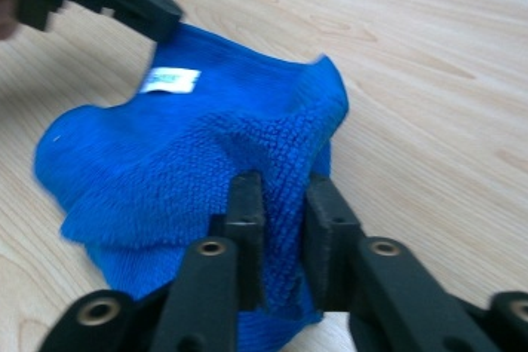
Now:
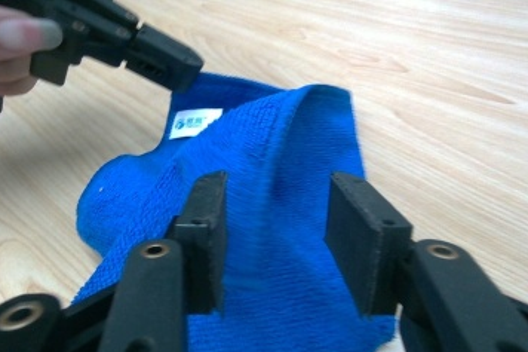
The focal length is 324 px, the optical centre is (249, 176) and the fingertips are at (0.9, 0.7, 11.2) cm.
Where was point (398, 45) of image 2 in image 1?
[371, 12]
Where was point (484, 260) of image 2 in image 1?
[419, 232]
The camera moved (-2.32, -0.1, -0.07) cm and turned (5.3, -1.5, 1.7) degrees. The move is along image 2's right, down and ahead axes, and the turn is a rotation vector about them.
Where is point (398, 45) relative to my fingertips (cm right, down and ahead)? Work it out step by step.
Match in image 1: (371, 12)
Lens distortion: small
Corrected for the turn = (371, 12) rotated by (-5.3, 1.5, -1.7) degrees = (371, 43)
Disparity in x = 371 - 398 = -27 px
Pixels from centre = 371 - 249 = 122 px
Depth = (focal length * move right - pixels from centre * move ahead) / disparity = (324 * (-2.32) - 122 * (-0.07)) / (-27) = (-751.68 - (-8.54)) / (-27) = -743.14 / (-27) = 27.5 cm
Right of the camera = (x - centre x) * depth / focal length = (398 - 249) * 27.5 / 324 = 12.6 cm
Down from the camera = (y - centre y) * depth / focal length = (45 - 176) * 27.5 / 324 = -11.1 cm
Offset = (right, down, depth) - fingertips = (12.6, -11.1, 27.5) - (0.9, 0.7, 11.2) = (11.7, -11.8, 16.3) cm
Would the fingertips close on that exact spot? no
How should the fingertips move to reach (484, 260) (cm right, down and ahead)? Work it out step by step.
Match in image 1: (419, 232)
Lens distortion: small
Corrected for the turn = (419, 232) rotated by (-5.3, 1.5, -1.7) degrees = (436, 259)
Disparity in x = 436 - 484 = -48 px
Pixels from centre = 436 - 249 = 187 px
Depth = (focal length * move right - pixels from centre * move ahead) / disparity = (324 * (-2.32) - 187 * (-0.07)) / (-48) = (-751.68 - (-13.09)) / (-48) = -738.59 / (-48) = 15.4 cm
Right of the camera ≈ 11.3 cm
Down from the camera ≈ 4.1 cm
Offset = (right, down, depth) - fingertips = (11.3, 4.1, 15.4) - (0.9, 0.7, 11.2) = (10.4, 3.4, 4.2) cm
Would the fingertips close on that exact spot? no
